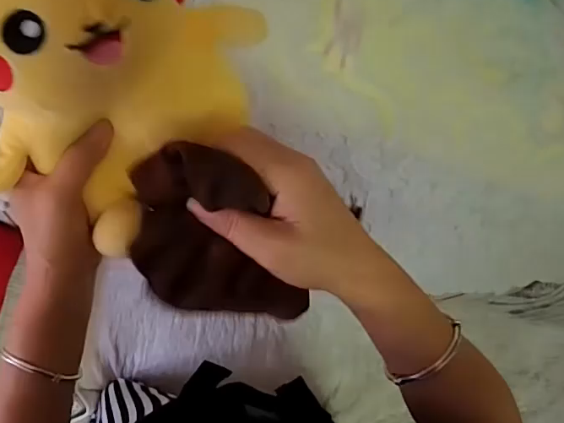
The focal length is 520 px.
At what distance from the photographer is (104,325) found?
87.1cm

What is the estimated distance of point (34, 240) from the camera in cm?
30.3

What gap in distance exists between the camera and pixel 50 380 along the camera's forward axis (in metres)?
0.33

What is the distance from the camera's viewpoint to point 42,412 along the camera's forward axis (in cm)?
32.4

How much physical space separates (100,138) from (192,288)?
10.9cm

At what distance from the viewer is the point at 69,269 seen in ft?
1.03

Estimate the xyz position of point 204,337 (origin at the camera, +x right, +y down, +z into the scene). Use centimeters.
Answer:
(-13.1, 21.9, 88.6)

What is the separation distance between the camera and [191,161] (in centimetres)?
28.0

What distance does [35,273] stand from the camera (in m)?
0.31

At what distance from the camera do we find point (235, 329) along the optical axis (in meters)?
0.90

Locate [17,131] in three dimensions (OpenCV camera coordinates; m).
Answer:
(-0.153, -0.049, 0.274)

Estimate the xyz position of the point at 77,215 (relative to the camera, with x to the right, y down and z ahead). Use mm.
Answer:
(-128, 2, 308)

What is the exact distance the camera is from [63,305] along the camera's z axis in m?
0.32
